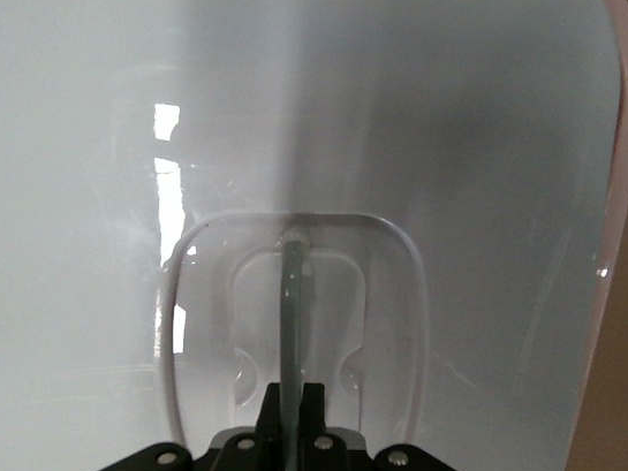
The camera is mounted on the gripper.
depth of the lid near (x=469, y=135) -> About 6in
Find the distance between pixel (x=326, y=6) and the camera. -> About 6in
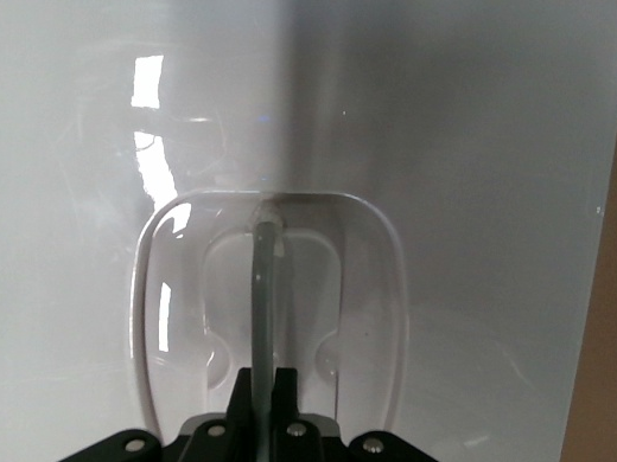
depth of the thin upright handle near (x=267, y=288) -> About 7in
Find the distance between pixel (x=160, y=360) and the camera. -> About 9in
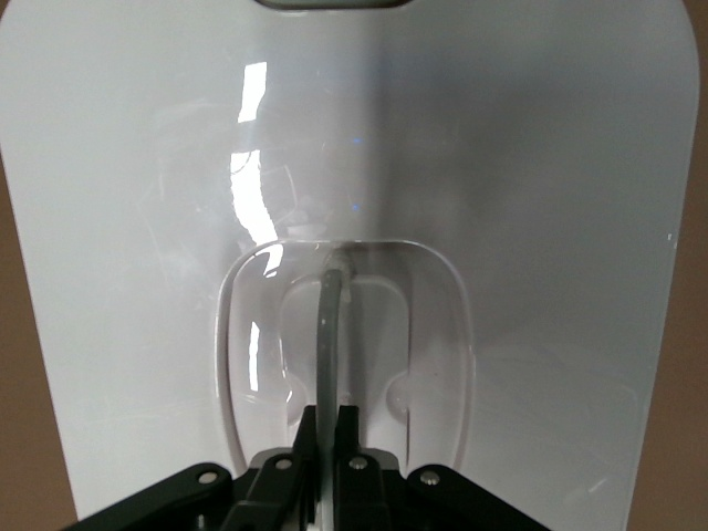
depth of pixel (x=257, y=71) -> About 7in
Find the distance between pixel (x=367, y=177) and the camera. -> About 7in
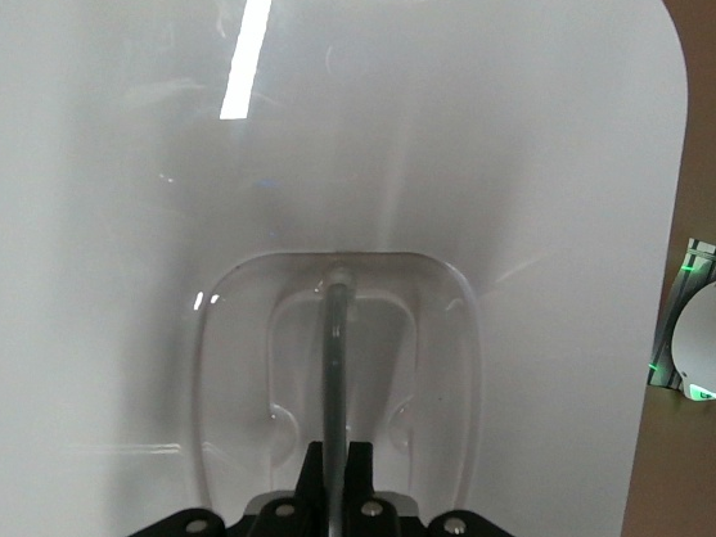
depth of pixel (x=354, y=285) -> About 7in
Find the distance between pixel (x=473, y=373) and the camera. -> About 7in
